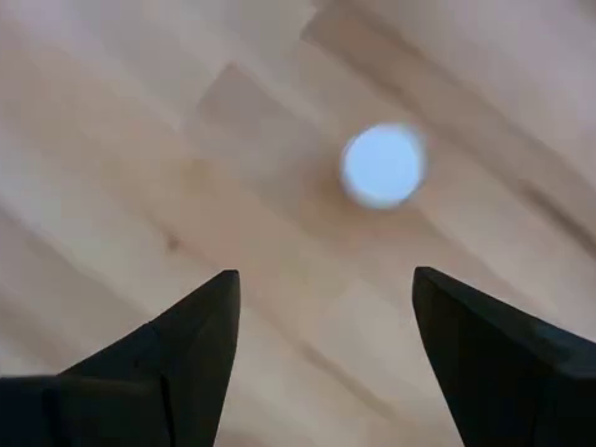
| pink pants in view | Nope |
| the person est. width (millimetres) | Can't see any person |
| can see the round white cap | Yep |
